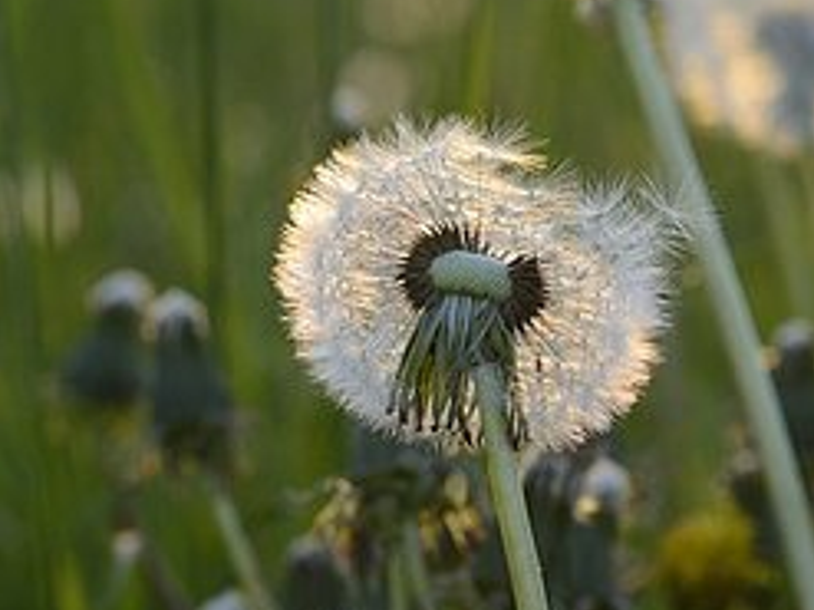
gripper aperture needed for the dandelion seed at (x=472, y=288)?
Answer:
1.7 inches
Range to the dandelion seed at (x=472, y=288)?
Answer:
18.3 inches
